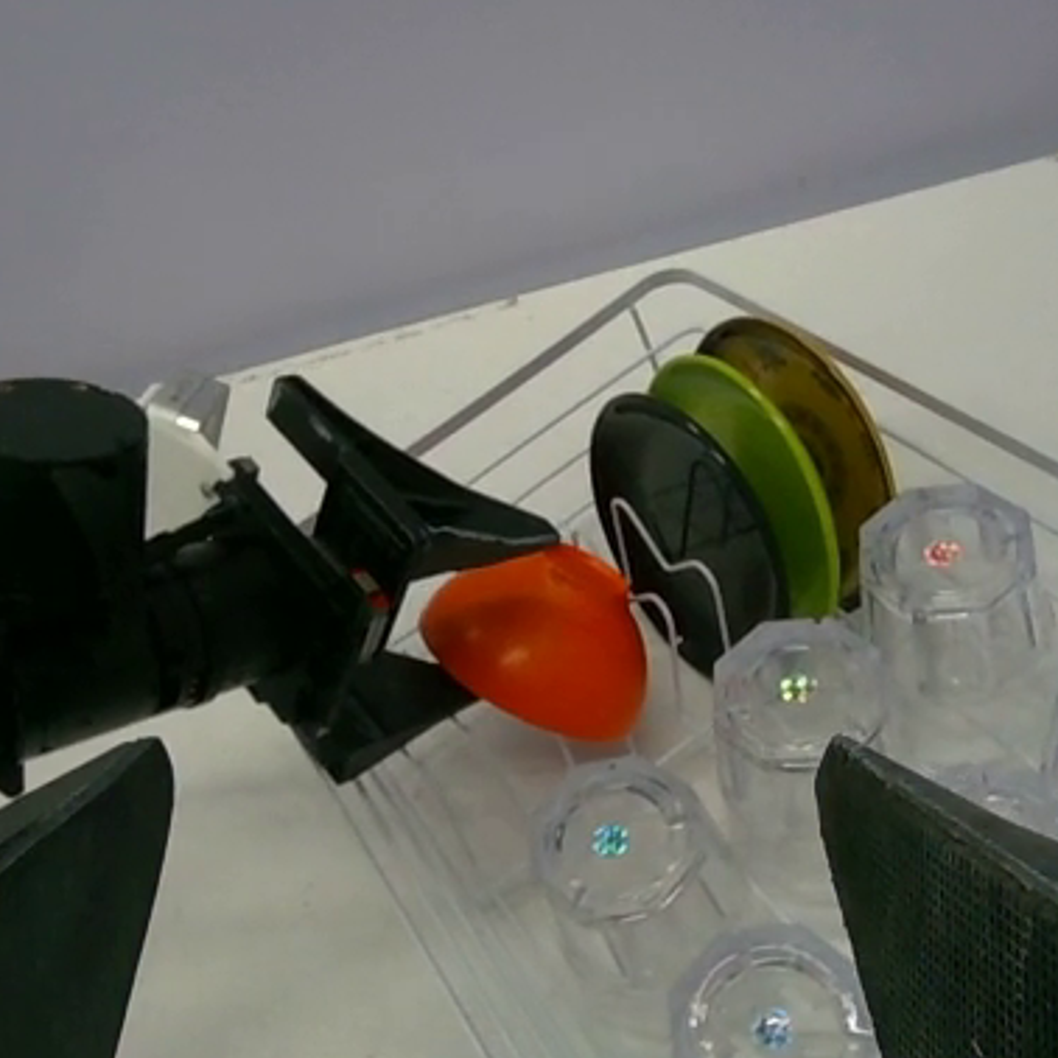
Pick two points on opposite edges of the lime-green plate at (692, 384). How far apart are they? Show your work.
True size ≈ 12.6 cm
Edges: (687, 357), (838, 589)
Apparent size = √((838 - 687)² + (589 - 357)²) = 277 px
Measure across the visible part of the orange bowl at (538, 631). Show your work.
True size ≈ 8.1 cm
Edges: (506, 711), (586, 551)
Apparent size = √((586 - 506)² + (711 - 551)²) = 179 px
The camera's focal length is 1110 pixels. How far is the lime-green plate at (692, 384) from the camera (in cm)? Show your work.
Distance = focal length · true size / apparent size = 1110 · 12.6 / 277 = 50.5 cm
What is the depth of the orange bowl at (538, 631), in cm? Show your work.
Distance = focal length · true size / apparent size = 1110 · 8.1 / 179 = 50.2 cm
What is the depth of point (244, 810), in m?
0.613
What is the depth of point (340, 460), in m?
0.393
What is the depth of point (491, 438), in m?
0.744
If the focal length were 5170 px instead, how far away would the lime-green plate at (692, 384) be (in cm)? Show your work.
Distance = focal length · true size / apparent size = 5170 · 12.6 / 277 = 235.2 cm
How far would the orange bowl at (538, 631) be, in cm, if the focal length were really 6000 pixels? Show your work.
Distance = focal length · true size / apparent size = 6000 · 8.1 / 179 = 271.5 cm
